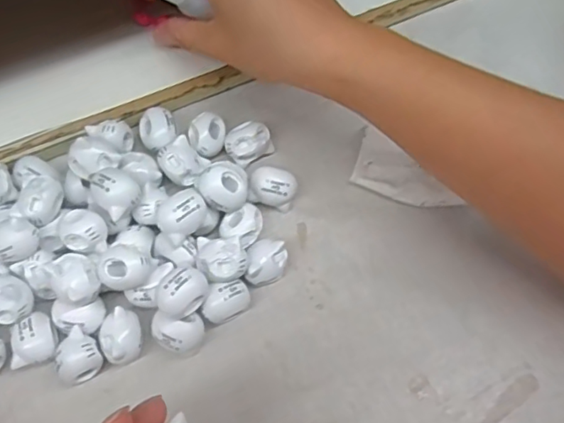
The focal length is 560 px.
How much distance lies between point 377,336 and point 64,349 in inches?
6.03

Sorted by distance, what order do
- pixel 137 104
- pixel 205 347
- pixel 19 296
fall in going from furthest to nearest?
pixel 137 104 → pixel 205 347 → pixel 19 296

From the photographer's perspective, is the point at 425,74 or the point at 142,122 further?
the point at 142,122

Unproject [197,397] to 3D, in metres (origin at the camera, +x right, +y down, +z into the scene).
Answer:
(-0.041, 0.090, 0.271)

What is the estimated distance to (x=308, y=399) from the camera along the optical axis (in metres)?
0.279

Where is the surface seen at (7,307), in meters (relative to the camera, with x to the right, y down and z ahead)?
(-0.127, 0.045, 0.250)

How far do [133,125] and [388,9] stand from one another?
17.2cm

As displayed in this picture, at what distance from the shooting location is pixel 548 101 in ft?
0.845

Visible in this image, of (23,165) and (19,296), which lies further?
(23,165)

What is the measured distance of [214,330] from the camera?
0.286 metres

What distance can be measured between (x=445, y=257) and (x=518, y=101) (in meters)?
0.093

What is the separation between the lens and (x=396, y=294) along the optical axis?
0.984 feet

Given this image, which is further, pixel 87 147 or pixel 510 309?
pixel 510 309

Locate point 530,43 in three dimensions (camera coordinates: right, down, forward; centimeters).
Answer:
(15.9, -10.8, 37.3)

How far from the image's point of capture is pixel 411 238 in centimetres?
31.2

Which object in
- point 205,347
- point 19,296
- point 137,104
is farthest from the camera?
point 137,104

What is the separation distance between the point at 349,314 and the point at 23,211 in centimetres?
17.3

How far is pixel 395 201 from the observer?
317 mm

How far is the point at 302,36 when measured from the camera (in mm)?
258

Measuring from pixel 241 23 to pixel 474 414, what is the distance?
0.715 ft

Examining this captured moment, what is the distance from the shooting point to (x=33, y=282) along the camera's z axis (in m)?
0.265

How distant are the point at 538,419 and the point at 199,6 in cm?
26.0

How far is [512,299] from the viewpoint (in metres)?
0.302
